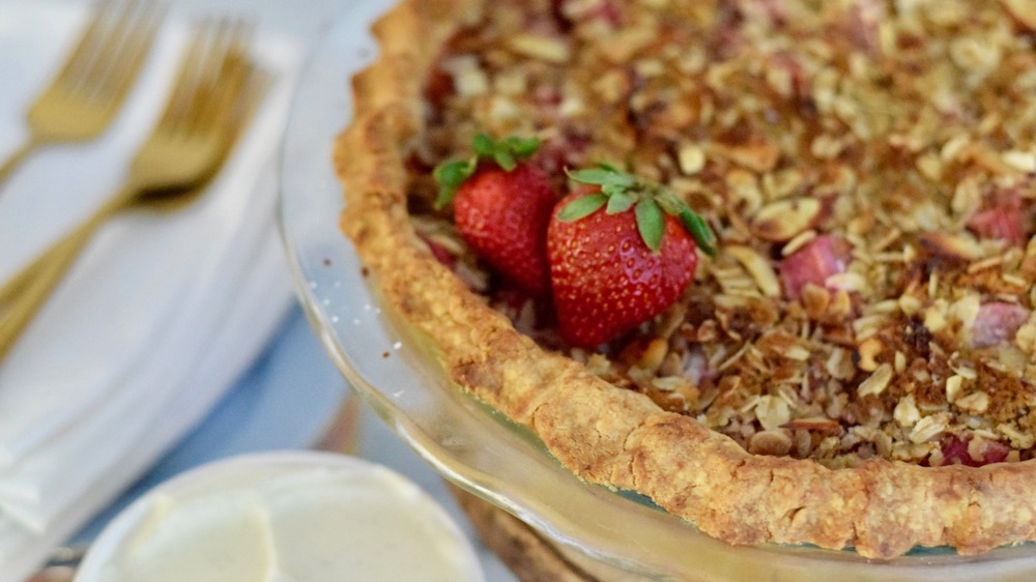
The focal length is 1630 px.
the whole strawberry at x=620, y=255 camera distance:
13 inches.
sensor-to-sliced almond at x=785, y=219 distance:
14 inches.
the fork tine at x=184, y=80 distance from lens:
17 inches.
